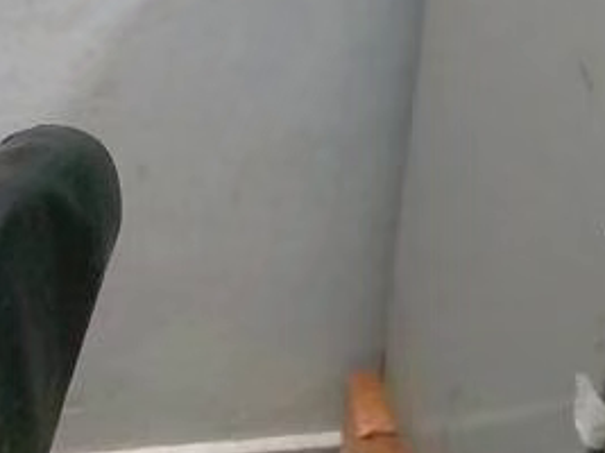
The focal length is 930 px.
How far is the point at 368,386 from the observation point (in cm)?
101.6

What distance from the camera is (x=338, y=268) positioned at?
0.98 meters

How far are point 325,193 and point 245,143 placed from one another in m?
0.10

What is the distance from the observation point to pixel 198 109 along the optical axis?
875 millimetres

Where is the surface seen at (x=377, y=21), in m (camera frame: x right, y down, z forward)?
(0.070, -0.194, 0.858)

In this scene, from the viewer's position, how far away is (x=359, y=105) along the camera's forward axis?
89.6 cm

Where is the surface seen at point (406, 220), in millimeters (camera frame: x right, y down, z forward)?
(100, -5, 886)

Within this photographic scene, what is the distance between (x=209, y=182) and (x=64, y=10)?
0.706 feet

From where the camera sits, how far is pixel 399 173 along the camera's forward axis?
0.94 metres

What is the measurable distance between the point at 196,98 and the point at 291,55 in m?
0.10

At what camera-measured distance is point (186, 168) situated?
35.46 inches

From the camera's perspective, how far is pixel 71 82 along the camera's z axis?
0.84 metres

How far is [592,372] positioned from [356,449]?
474 millimetres

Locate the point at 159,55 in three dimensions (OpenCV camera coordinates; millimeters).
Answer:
(-132, -157, 843)

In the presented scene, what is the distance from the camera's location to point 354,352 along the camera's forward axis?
40.89 inches

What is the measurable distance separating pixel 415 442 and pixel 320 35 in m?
0.40

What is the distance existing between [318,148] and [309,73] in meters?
0.08

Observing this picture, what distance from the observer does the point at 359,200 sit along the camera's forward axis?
3.100 feet
